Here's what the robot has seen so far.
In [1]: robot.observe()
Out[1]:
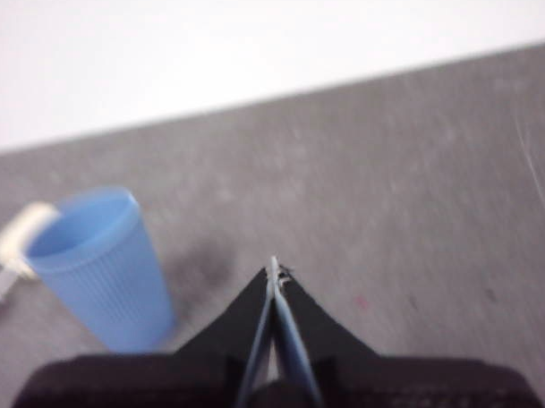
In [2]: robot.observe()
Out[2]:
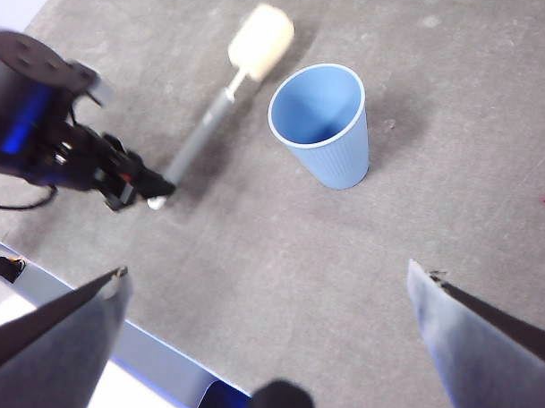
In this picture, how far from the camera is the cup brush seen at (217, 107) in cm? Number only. 49.4
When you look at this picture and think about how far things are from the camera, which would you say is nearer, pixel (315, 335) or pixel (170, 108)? pixel (315, 335)
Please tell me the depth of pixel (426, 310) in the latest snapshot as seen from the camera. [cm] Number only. 11.8
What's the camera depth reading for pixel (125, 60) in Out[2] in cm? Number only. 63.5
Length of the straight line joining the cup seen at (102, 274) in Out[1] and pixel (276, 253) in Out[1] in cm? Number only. 15.4
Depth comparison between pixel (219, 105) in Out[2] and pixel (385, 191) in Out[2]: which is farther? pixel (219, 105) in Out[2]
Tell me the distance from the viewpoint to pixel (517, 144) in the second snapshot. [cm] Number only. 36.5
